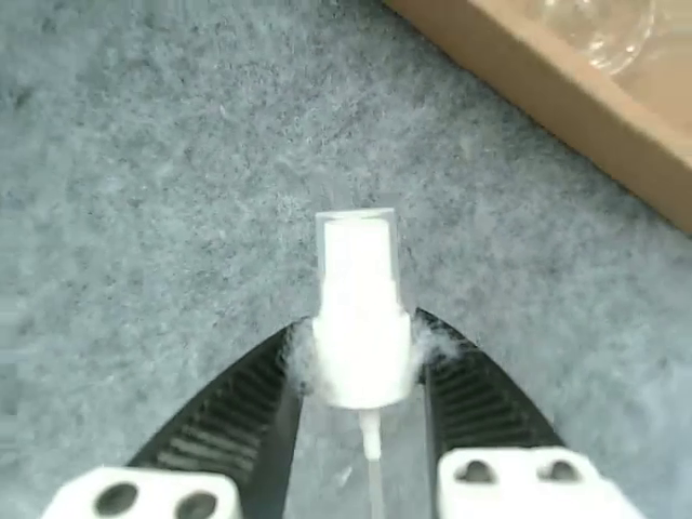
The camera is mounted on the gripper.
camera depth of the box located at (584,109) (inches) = 4.9
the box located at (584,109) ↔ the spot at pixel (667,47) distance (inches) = 2.3
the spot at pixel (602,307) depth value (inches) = 6.7
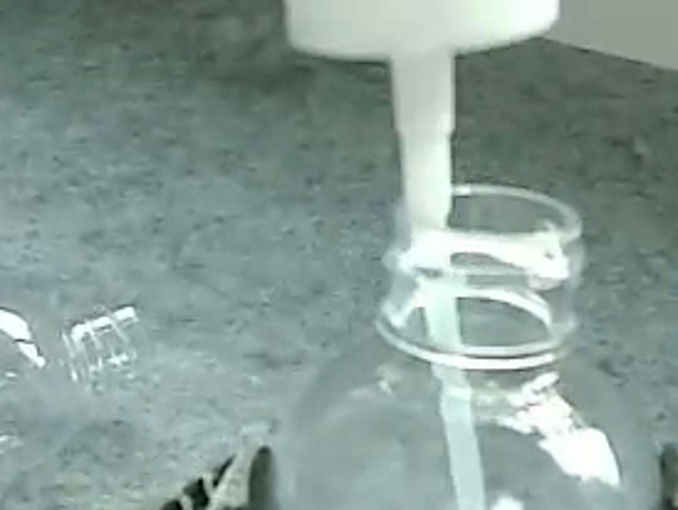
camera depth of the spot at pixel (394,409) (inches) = 4.3
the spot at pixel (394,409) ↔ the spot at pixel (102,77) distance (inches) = 13.1
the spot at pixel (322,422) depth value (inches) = 4.5
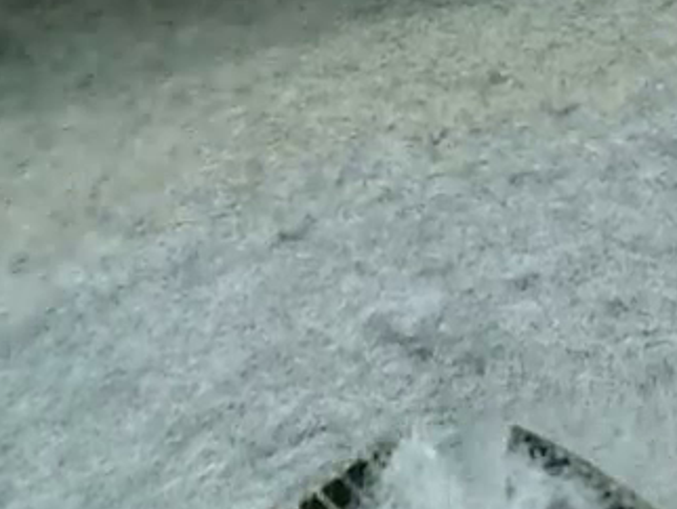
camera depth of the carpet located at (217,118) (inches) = 12.5
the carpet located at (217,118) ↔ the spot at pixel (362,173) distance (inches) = 2.3
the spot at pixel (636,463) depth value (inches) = 8.2
